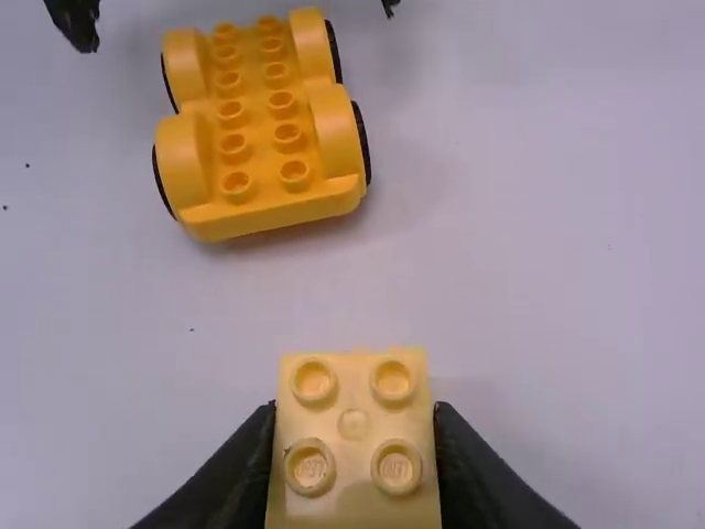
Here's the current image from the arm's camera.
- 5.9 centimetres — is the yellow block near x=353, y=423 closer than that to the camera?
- no
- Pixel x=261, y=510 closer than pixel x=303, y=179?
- yes
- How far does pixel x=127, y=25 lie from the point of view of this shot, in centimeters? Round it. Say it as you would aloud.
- twenty-two centimetres
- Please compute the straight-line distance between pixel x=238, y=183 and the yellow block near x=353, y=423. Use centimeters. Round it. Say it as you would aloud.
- seven centimetres
